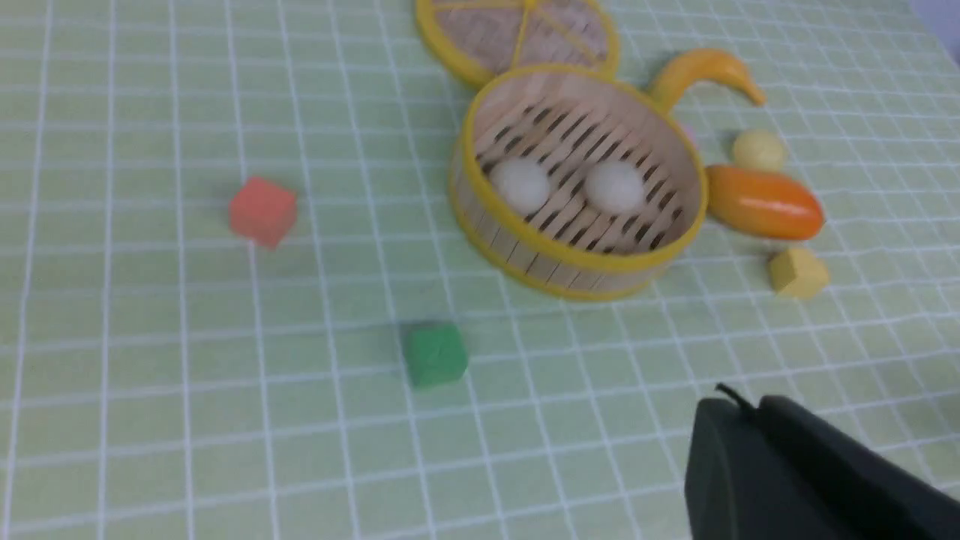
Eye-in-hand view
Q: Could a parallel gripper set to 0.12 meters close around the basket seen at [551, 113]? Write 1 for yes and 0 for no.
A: 0
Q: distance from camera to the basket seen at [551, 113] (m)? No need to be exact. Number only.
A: 0.65
